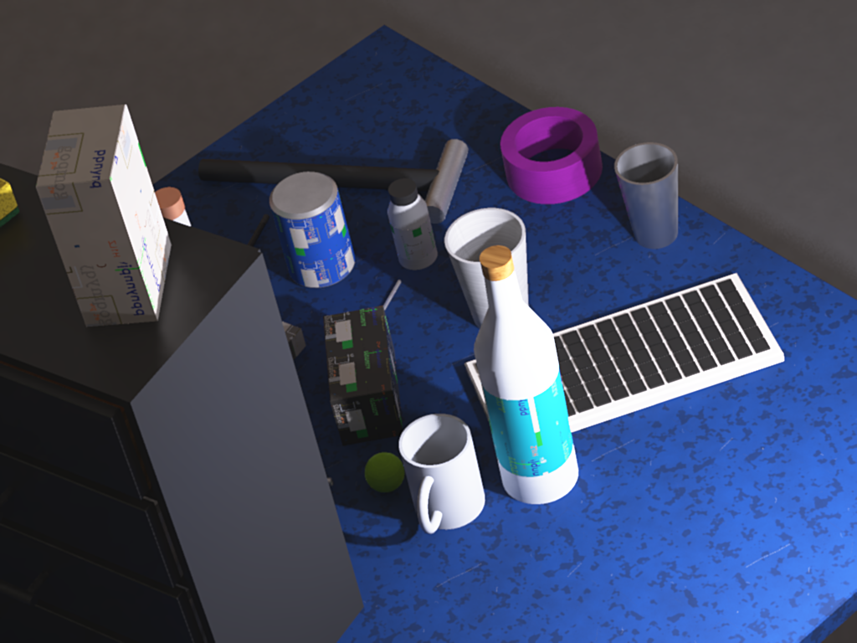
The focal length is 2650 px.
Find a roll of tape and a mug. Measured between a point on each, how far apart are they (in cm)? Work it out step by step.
Roll of tape: pixel (556, 173), depth ≈ 287.9 cm
Mug: pixel (442, 472), depth ≈ 254.2 cm
Gap in the image plane ≈ 33.1 cm
Depth gap = 287.9 - 254.2 = 33.7 cm
Total distance = √(gap in the image plane² + depth gap²) = √(33.1² + 33.7²) = 47.2 cm
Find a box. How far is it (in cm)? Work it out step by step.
Position in the image: (105, 215)
Opposite edges: (69, 110), (137, 322)
Size in the image = √((137 - 69)² + (322 - 110)²) = 223 px
Physical size ≈ 18.3 cm
Distance = focal length · physical size / size in the image = 2650 · 18.3 / 223 = 217.5 cm
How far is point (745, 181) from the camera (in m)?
4.012
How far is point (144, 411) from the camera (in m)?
2.140
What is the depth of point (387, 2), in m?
4.474
